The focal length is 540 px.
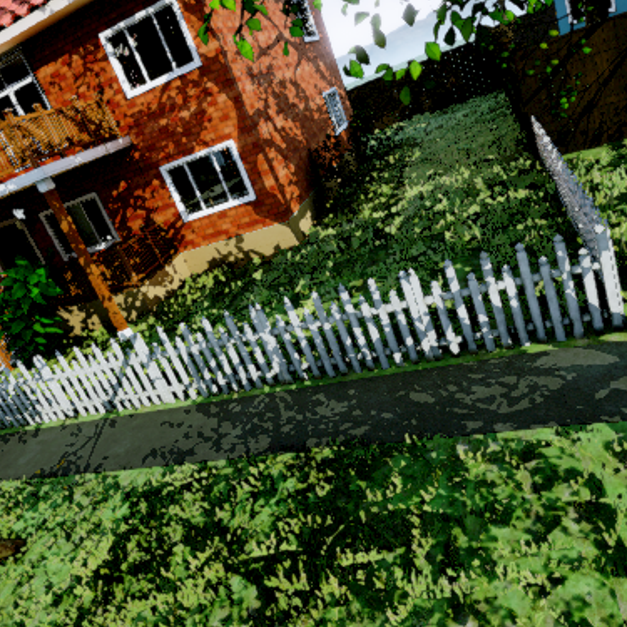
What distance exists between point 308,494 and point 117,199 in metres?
10.0

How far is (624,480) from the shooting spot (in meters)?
4.31

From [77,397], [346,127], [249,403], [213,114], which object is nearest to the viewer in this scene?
[249,403]

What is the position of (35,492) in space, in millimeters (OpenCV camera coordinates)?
(-3746, 2384, 7135)

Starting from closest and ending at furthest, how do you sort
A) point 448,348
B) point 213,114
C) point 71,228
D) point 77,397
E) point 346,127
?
1. point 448,348
2. point 77,397
3. point 71,228
4. point 213,114
5. point 346,127

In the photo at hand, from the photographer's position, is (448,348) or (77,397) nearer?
(448,348)

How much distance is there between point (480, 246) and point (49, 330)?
8.65 m

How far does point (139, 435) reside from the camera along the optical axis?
749 centimetres

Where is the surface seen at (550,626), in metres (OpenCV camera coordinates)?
(1.50, 1.98, 3.61)

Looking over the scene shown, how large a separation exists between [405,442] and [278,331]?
2.27m

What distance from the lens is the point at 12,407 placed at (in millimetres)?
9058

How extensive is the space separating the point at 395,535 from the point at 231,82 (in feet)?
31.0

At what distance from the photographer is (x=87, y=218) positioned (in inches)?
525

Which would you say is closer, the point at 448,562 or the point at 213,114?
the point at 448,562

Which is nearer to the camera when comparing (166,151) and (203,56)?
(203,56)

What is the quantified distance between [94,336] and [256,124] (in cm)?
606

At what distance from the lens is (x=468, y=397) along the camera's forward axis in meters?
5.76

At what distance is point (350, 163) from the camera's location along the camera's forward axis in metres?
18.2

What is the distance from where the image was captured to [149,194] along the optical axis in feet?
41.2

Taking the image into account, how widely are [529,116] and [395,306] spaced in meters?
7.37

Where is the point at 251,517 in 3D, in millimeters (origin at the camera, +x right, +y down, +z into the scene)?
(-618, 1968, 5296)

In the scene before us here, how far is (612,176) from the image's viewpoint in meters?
9.00

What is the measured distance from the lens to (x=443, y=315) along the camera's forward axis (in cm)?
627
